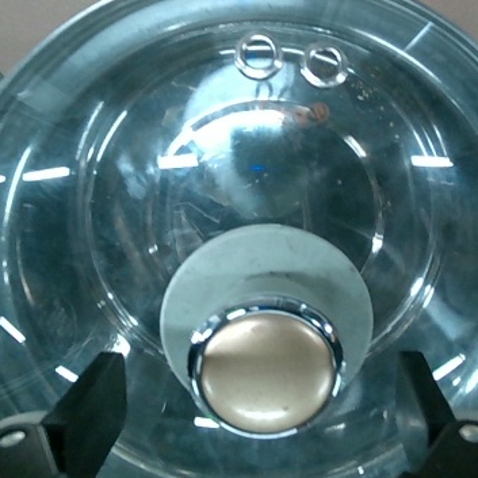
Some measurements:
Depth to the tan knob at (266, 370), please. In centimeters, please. ~14.9 centimeters
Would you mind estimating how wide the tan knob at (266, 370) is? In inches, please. ~1.6 inches
